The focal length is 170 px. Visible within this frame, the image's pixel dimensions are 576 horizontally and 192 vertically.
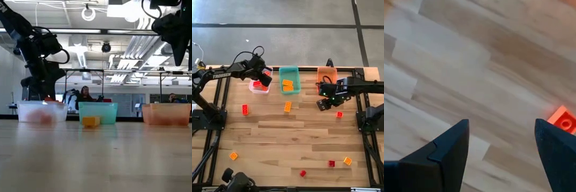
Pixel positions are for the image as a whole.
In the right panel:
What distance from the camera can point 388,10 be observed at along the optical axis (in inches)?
9.91

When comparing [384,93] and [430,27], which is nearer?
[430,27]

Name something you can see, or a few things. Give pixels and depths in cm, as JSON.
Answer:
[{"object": "orange-red block", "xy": [564, 119], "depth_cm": 22.6}]

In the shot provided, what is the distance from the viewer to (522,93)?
24.8 cm

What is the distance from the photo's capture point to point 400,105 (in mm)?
282

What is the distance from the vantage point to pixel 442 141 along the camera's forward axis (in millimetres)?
75

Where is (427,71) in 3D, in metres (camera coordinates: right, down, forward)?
(-0.077, -0.036, 0.263)

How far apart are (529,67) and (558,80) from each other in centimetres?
4.4

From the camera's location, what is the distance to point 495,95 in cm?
25.5

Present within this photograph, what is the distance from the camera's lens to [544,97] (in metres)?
0.244

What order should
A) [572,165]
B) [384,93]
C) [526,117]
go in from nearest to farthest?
[572,165]
[526,117]
[384,93]

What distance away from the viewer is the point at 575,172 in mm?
64

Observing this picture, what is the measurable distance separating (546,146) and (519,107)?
0.550 ft

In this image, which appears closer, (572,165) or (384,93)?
(572,165)

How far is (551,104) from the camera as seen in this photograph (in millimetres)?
245

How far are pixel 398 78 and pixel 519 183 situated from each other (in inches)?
10.14

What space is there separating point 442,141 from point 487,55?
18.7 cm

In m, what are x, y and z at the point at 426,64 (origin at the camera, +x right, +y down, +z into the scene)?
(-0.078, -0.047, 0.260)
